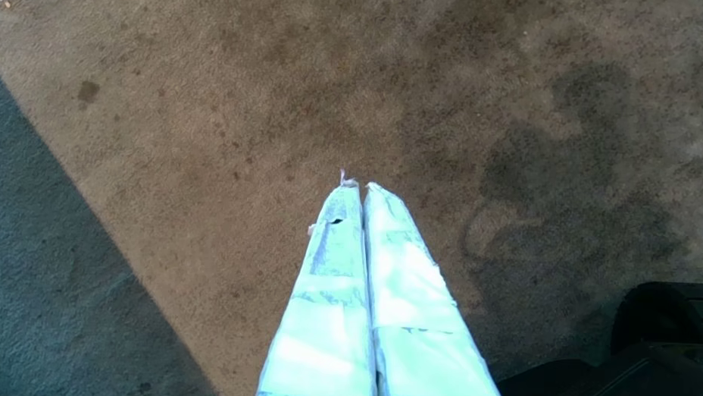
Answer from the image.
Question: Compute the depth of the spot at pixel <288, 29> in camera coordinates.
(1) 48 centimetres
(2) 23 centimetres
Answer: 1

Question: How long would a straight line from the spot at pixel <695, 312> to the spot at pixel <685, 39> be?
(1) 252 centimetres
(2) 55 centimetres
(3) 118 centimetres
(4) 26 centimetres
Answer: 4

Question: closest to cam between the spot at pixel <695, 312> and the spot at pixel <585, 154>?
(1) the spot at pixel <585, 154>
(2) the spot at pixel <695, 312>
Answer: 2

Question: what depth is the spot at pixel <10, 80> at
(1) 100 centimetres
(2) 47 centimetres
Answer: 2

Question: Camera distance of the spot at pixel <685, 39>?
(1) 49 centimetres
(2) 89 centimetres
(3) 160 centimetres
Answer: 1

Question: Report the depth value at the spot at pixel <232, 64>.
(1) 90 centimetres
(2) 171 centimetres
(3) 48 centimetres
Answer: 3

